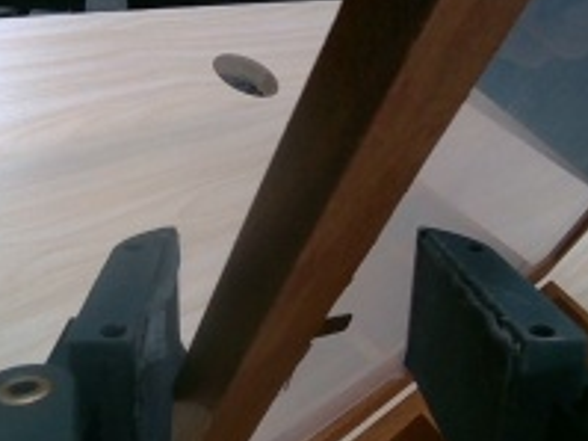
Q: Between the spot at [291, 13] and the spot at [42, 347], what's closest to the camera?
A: spot at [42, 347]
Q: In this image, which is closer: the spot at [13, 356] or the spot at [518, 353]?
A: spot at [518, 353]
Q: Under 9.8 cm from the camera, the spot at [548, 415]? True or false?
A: True.
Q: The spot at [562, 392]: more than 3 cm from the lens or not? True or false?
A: True.
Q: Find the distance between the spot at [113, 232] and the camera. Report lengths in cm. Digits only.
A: 29.7
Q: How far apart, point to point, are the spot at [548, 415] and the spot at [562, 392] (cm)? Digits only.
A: 0.3
